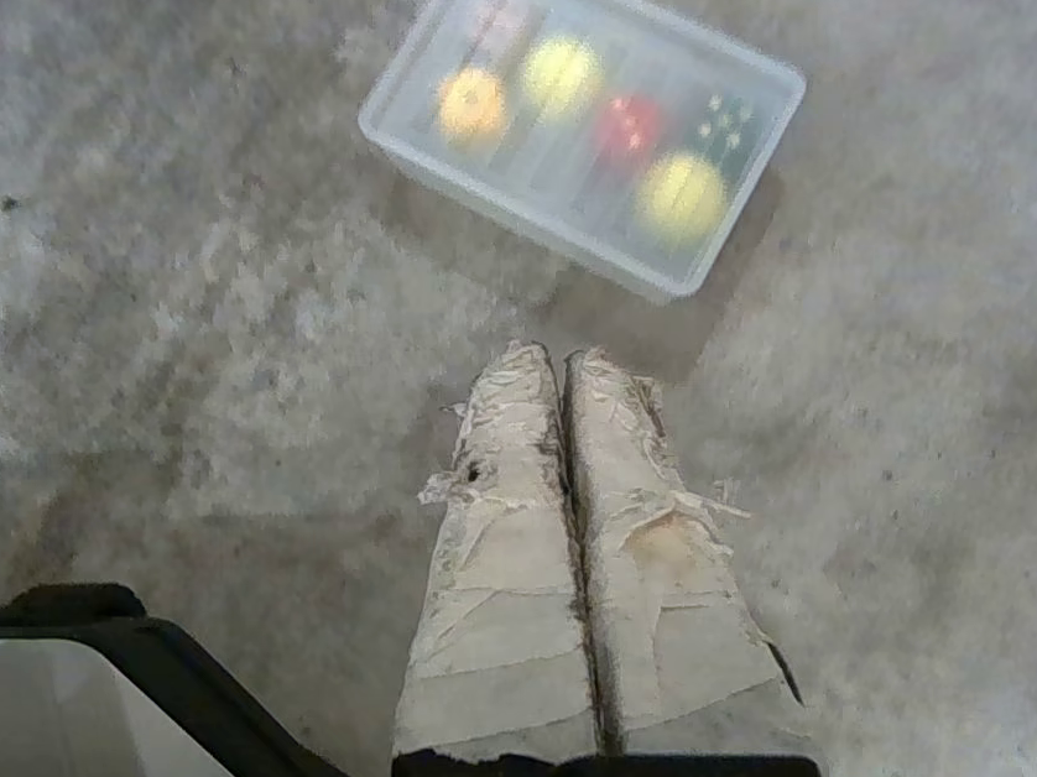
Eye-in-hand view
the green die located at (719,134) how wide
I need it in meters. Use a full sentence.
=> Measured across, the green die located at (719,134) comes to 0.046 m.
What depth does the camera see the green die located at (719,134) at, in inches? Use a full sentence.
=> The distance from the camera to the green die located at (719,134) is 22.2 in.
